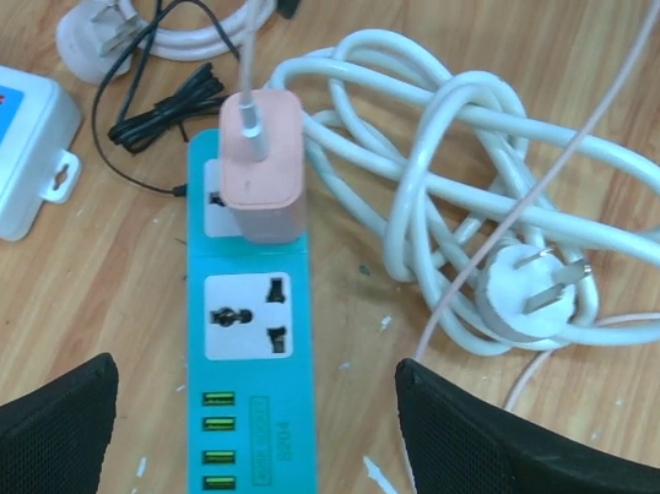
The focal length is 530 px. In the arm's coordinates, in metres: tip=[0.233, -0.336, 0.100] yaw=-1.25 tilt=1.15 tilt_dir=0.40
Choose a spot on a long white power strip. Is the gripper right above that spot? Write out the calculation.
Long white power strip: at (3, 168)
Going straight down, the gripper lands at: (278, 386)
Gap right in the picture ≈ -0.129 m
Gap up in the picture ≈ 0.098 m
Picture right, in the arm's axes = (cos(yaw), sin(yaw)) = (cos(-1.25), sin(-1.25)) = (0.315, -0.949)
Picture up, in the arm's axes = (-sin(yaw), cos(yaw)) = (0.949, 0.315)
Move = gap right · picture right + gap up · picture up = -0.129 · (0.315, -0.949) + 0.098 · (0.949, 0.315) = (0.052, 0.153) m
Target = tip + move = (0.233, -0.336) + (0.052, 0.153) = (0.285, -0.183) m
Distance to move = √(0.052² + 0.153²) = 0.162 m
Lined up (within 0.02 m)? 0.162 ≥ 0.02, so no
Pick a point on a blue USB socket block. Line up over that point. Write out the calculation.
Blue USB socket block: at (252, 374)
Going straight down, the gripper lands at: (278, 386)
Gap right in the picture ≈ -0.010 m
Gap up in the picture ≈ 0.003 m
Picture right, in the arm's axes = (cos(yaw), sin(yaw)) = (cos(-1.25), sin(-1.25)) = (0.315, -0.949)
Picture up, in the arm's axes = (-sin(yaw), cos(yaw)) = (0.949, 0.315)
Move = gap right · picture right + gap up · picture up = -0.010 · (0.315, -0.949) + 0.003 · (0.949, 0.315) = (0.000, 0.010) m
Target = tip + move = (0.233, -0.336) + (0.000, 0.010) = (0.233, -0.326) m
Distance to move = √(0.000² + 0.010²) = 0.010 m
Lined up before the move (within 0.02 m)? 0.010 < 0.02, so yes
